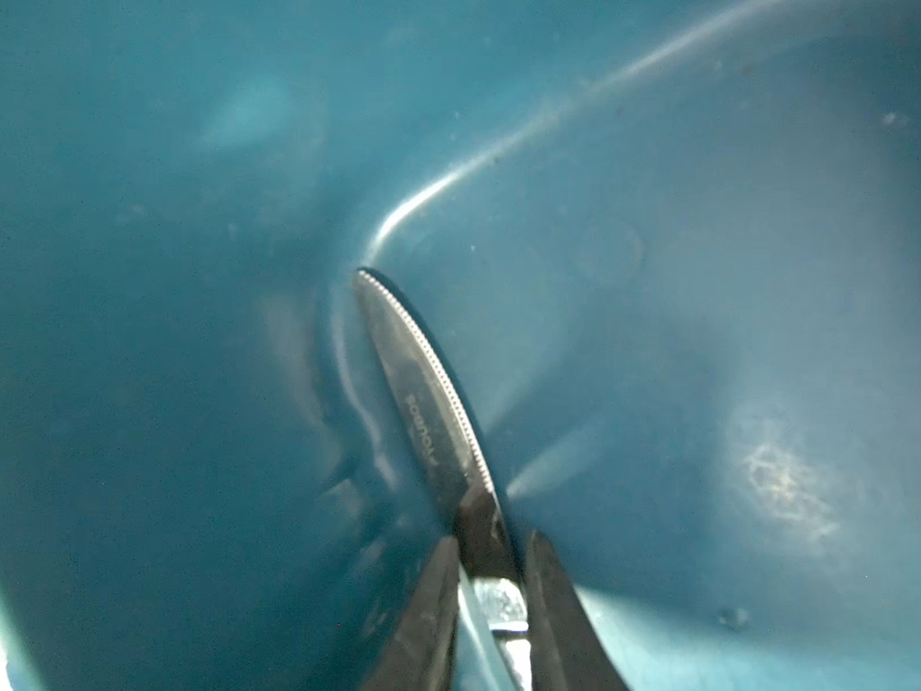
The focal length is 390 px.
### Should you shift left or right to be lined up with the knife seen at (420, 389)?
Left

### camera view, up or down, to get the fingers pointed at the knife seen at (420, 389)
Up

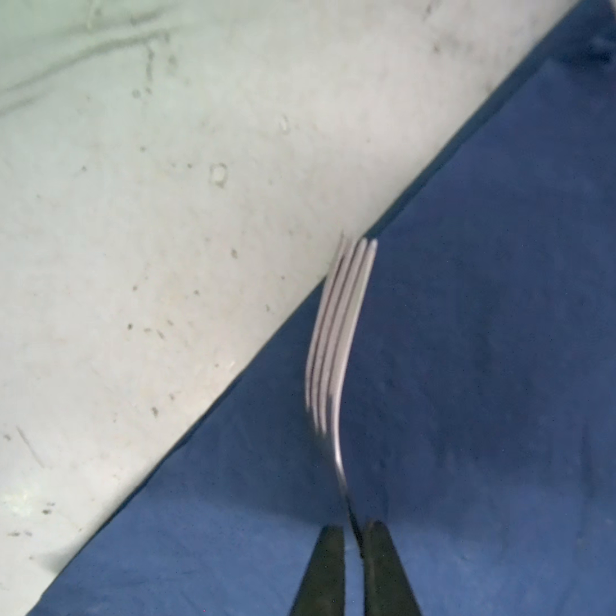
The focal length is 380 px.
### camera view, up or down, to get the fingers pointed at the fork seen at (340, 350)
Up

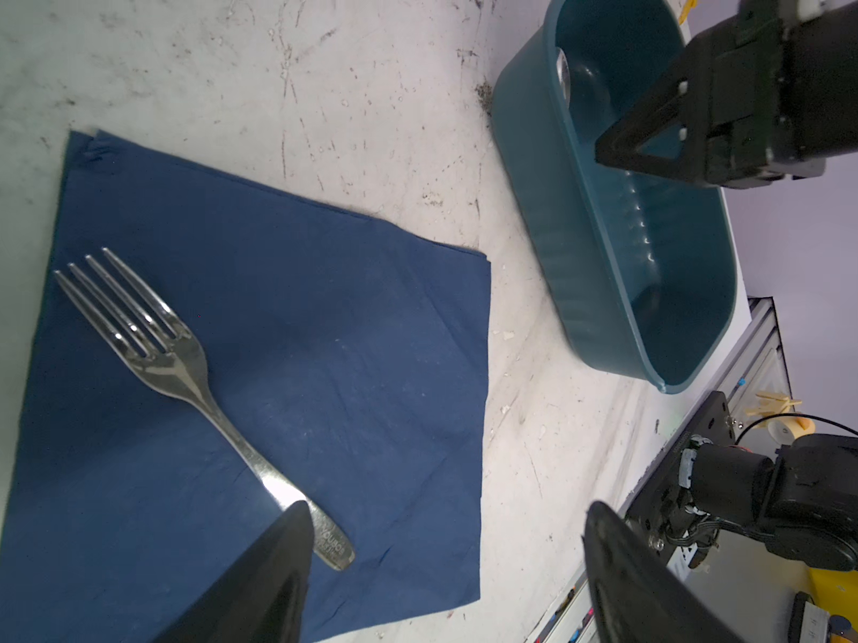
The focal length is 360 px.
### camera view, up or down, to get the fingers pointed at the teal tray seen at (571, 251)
Up

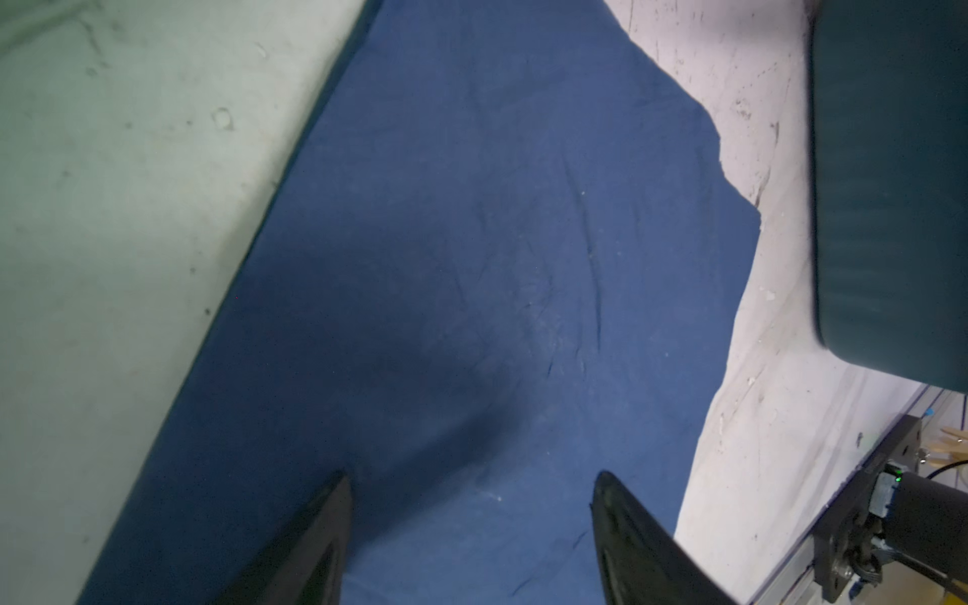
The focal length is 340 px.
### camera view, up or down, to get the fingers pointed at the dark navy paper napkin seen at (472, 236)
Up

